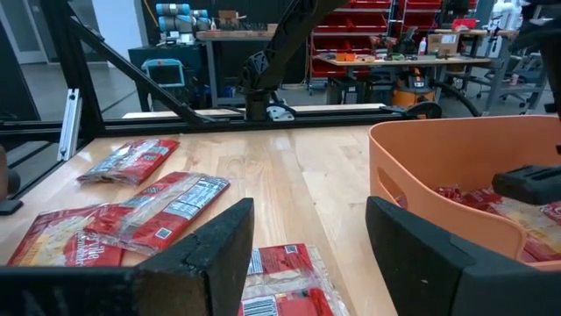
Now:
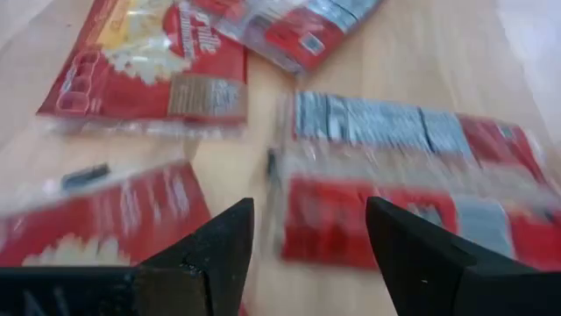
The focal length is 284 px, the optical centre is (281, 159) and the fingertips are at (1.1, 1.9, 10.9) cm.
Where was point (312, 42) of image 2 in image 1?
[163, 232]
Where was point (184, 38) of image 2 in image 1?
[78, 254]
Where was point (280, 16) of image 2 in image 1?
[143, 222]
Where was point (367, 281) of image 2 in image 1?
out of view
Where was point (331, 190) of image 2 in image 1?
out of view
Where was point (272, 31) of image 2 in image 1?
[137, 233]
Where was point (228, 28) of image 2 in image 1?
[109, 239]
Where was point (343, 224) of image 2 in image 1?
out of view
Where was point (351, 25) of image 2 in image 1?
[193, 213]
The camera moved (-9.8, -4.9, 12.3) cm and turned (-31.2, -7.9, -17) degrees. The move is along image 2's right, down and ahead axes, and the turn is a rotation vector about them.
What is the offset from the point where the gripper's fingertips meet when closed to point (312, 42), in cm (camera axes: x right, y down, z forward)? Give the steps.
Same point in image 1: (163, 232)
Lens distortion: small
With the camera's turn undone = (163, 232) rotated by (31.2, 7.9, 17) degrees = (211, 43)
Disparity in x = 211 - 312 = -101 px
Pixels from centre = 211 - 281 = -70 px
Depth = (focal length * move right - pixels from centre * move ahead) / disparity = (284 * (-9.8) - (-70) * 12.3) / (-101) = (-2783.2 - (-861)) / (-101) = -1922.2 / (-101) = 19.0 cm
Right of the camera = (x - centre x) * depth / focal length = (312 - 281) * 19.0 / 284 = 2.1 cm
Down from the camera = (y - centre y) * depth / focal length = (42 - 159) * 19.0 / 284 = -7.8 cm
From the fingertips = (right, down, depth) - fingertips = (2.1, -7.8, 19.0) - (1.1, 1.9, 10.9) = (1.0, -9.7, 8.1) cm
Is that point where the fingertips would close? no
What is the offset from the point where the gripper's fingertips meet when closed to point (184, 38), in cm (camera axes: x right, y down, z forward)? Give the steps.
Same point in image 1: (78, 254)
Lens distortion: small
With the camera's turn undone = (78, 254) rotated by (31.2, 7.9, 17) degrees = (133, 41)
Disparity in x = 133 - 184 = -51 px
Pixels from centre = 133 - 281 = -148 px
Depth = (focal length * move right - pixels from centre * move ahead) / disparity = (284 * (-9.8) - (-148) * 12.3) / (-51) = (-2783.2 - (-1820.4)) / (-51) = -962.8 / (-51) = 18.9 cm
Right of the camera = (x - centre x) * depth / focal length = (184 - 281) * 18.9 / 284 = -6.5 cm
Down from the camera = (y - centre y) * depth / focal length = (38 - 159) * 18.9 / 284 = -8.1 cm
From the fingertips = (right, down, depth) - fingertips = (-6.5, -8.1, 18.9) - (1.1, 1.9, 10.9) = (-7.6, -10.0, 8.0) cm
Is that point where the fingertips would close? no
